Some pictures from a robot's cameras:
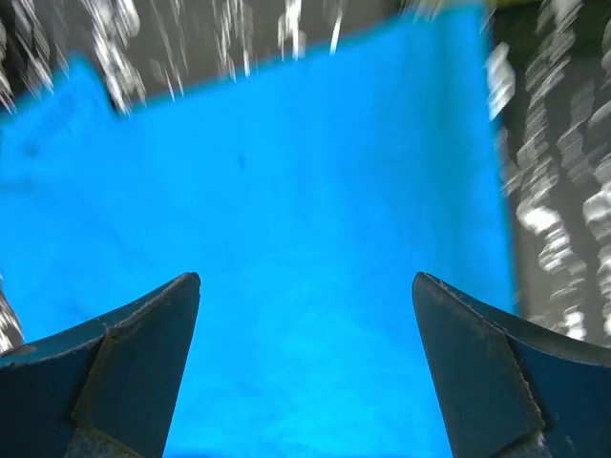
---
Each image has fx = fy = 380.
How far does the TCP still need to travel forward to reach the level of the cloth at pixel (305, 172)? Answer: Looks like 21.1 cm.
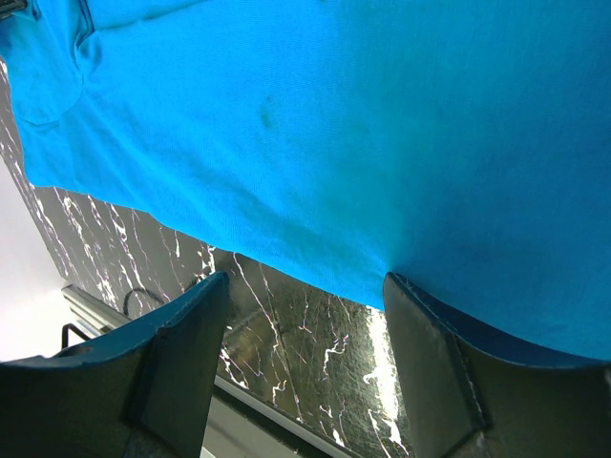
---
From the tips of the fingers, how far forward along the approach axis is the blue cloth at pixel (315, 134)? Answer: 4.6 cm forward.
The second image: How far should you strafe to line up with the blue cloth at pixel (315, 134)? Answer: 0.4 cm to the right, approximately.
